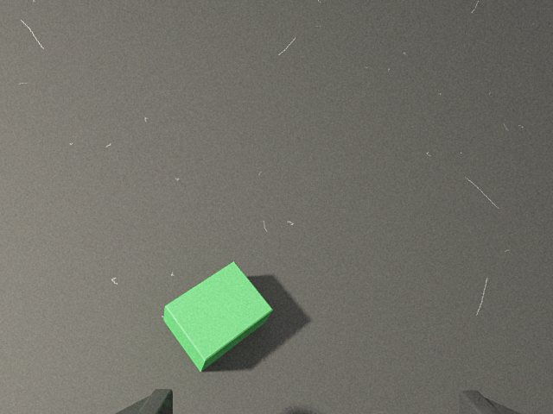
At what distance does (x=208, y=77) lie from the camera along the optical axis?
1.070 ft

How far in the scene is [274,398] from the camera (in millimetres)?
221

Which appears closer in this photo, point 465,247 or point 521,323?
point 521,323

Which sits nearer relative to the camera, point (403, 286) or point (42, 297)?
point (42, 297)

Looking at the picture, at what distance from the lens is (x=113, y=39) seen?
0.324 m

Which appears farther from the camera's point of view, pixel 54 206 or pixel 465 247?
pixel 465 247

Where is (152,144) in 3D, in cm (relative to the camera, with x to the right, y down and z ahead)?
(-7.6, -3.8, 28.4)

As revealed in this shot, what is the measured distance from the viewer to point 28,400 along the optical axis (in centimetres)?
19.8

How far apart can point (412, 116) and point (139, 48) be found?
0.678ft

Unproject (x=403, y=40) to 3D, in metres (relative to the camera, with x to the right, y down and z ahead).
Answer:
(0.112, -0.147, 0.407)

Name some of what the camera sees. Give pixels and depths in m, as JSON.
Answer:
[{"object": "block", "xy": [216, 315], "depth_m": 0.215}]

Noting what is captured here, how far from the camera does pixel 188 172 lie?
10.99 inches

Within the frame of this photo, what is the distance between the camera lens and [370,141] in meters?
0.330

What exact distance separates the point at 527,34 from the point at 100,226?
446mm

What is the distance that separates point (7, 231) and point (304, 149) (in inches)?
7.09

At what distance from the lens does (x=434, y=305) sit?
0.269m

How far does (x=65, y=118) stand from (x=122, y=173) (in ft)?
0.172

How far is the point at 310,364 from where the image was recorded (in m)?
0.234
